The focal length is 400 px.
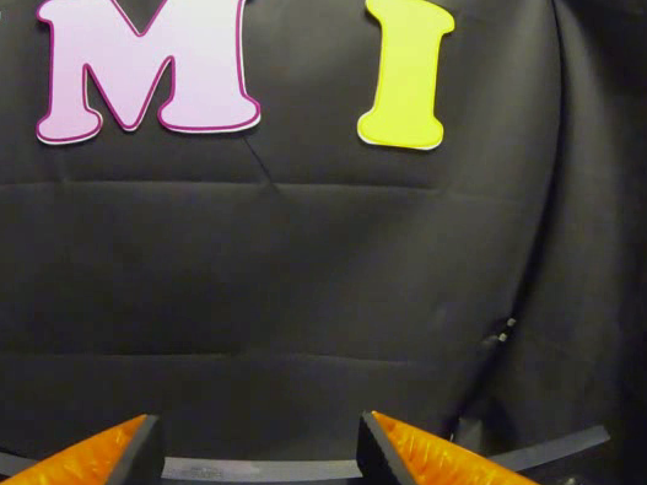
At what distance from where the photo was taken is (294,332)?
72.1 centimetres

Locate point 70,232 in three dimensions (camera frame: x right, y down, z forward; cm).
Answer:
(-41.6, -2.4, 56.0)

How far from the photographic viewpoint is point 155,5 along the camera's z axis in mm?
473

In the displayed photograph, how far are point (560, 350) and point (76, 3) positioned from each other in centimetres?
117.6

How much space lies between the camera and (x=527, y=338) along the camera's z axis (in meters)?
0.79

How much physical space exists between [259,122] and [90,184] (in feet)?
0.97

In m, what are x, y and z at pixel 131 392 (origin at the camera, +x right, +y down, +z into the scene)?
(-0.380, 0.351, 0.681)

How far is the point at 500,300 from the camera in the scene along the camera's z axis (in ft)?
2.68

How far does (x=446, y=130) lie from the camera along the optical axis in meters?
0.67

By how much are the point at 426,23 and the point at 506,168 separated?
1.153 feet

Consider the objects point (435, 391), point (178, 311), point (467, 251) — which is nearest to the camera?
point (178, 311)

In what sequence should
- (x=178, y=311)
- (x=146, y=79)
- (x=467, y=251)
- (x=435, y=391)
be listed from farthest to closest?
(x=435, y=391)
(x=467, y=251)
(x=178, y=311)
(x=146, y=79)

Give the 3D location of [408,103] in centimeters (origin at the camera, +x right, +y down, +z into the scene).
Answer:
(15.3, -27.4, 63.6)

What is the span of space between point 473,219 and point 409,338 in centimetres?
30.4

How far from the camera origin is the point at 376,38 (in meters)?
0.58

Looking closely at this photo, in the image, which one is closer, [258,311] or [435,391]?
[258,311]

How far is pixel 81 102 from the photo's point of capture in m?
0.50

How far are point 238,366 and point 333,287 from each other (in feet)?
0.83

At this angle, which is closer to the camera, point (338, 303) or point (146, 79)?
point (146, 79)

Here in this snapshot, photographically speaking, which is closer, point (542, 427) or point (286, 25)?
point (286, 25)

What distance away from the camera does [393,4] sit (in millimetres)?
568

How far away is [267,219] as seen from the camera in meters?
0.64

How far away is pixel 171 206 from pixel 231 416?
0.53 meters
